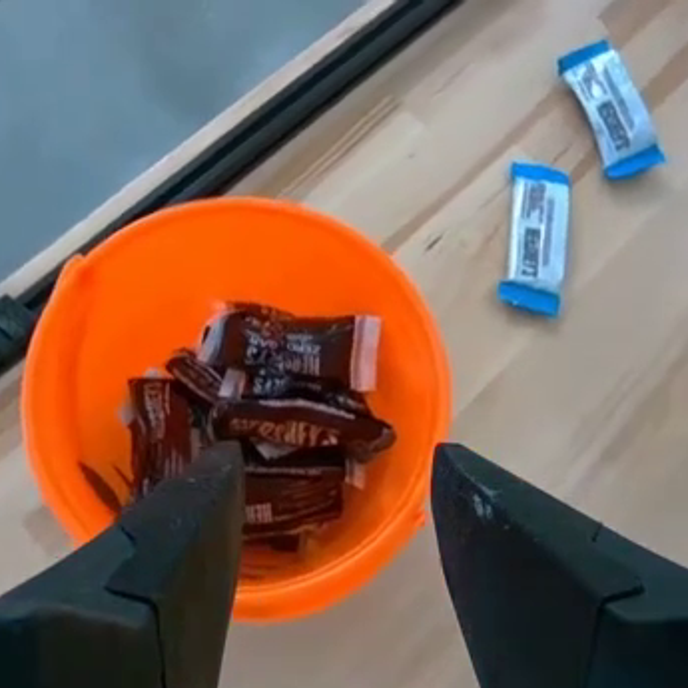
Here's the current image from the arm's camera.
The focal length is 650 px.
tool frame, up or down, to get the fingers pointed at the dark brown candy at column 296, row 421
down
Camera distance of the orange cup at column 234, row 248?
26.5 cm
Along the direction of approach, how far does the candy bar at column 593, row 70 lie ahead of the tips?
32.8 cm
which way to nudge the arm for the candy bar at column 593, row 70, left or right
right
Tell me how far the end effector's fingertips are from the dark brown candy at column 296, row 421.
15.3 cm
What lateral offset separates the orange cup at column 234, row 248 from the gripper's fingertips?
3.2 cm left
